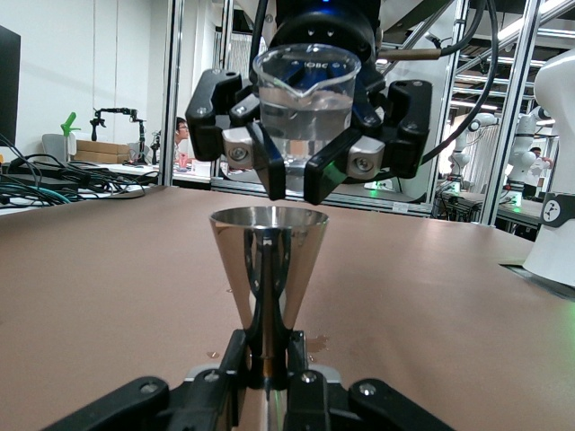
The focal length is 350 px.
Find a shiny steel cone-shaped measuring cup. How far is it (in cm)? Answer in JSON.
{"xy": [268, 244], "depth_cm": 11.4}
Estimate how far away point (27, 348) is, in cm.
25.3
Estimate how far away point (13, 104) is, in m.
1.009
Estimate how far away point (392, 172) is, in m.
0.219
